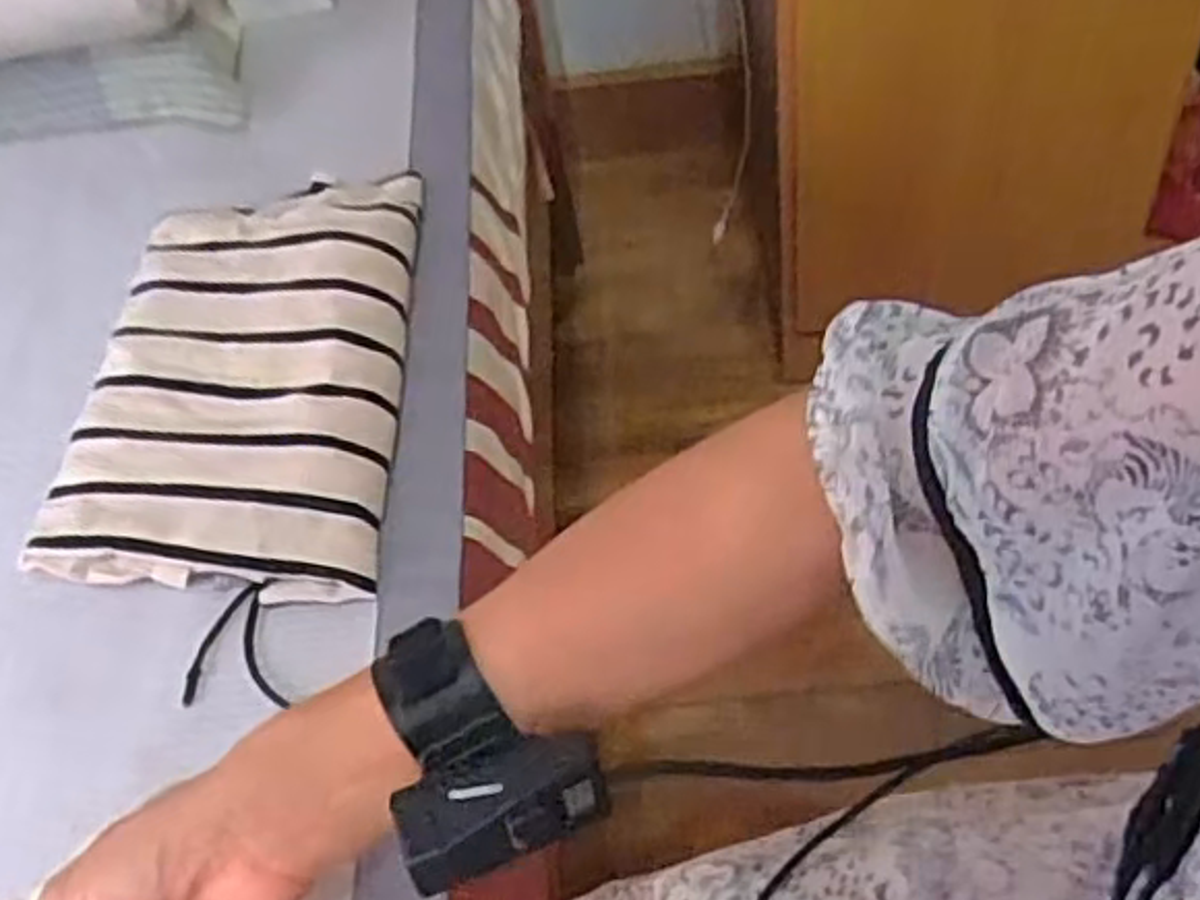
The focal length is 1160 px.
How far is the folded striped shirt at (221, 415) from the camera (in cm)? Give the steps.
Edge pixels: (315, 184), (315, 600)
True size ≈ 28.2 cm
Size in the image = 600 - 184 = 416 px
Depth = focal length * true size / size in the image = 1160 * 28.2 / 416 = 78.6 cm
